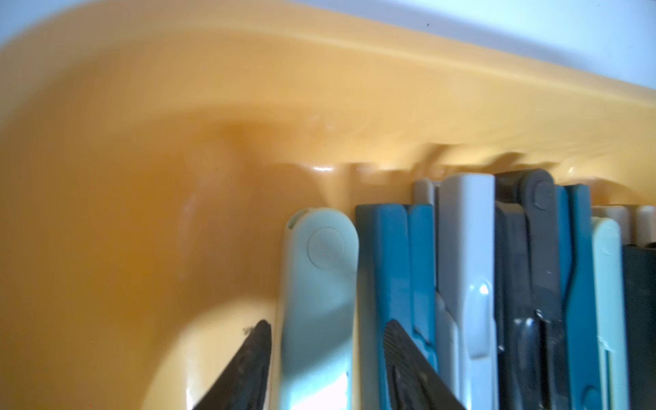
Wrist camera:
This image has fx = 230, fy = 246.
> Is it more than 5 cm from the camera to point (217, 203)? Write 1 for yes and 0 for no.
1
> Measure point (492, 287) to point (345, 263), straight line. Answer in centimeters.
7.6
> Determine whether point (209, 213) or point (544, 387) is closer to the camera.
point (209, 213)
> the depth at point (378, 208)? Answer in centimeters.
10.6
> Work out how far point (420, 184) is from the camera's viewpoint. Answer in centimeters.
13.2
